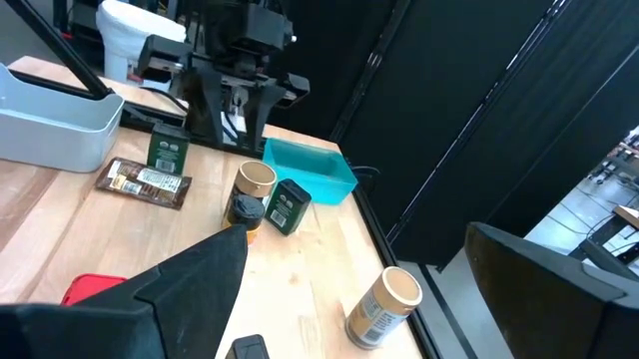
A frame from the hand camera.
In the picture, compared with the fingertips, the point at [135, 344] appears lower.
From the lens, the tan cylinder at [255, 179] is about 48.6 cm away.
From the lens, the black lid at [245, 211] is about 39.9 cm away.
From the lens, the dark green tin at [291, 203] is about 53.4 cm away.
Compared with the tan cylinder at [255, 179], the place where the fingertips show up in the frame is lower.
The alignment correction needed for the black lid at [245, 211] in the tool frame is 10.6 cm to the left and 12.1 cm down.
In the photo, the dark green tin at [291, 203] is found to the left of the gripper.
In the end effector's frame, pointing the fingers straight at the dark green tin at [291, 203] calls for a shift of 6.2 cm to the left and 16.8 cm down.
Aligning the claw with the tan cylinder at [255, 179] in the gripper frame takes 11.2 cm to the left and 11.4 cm down.
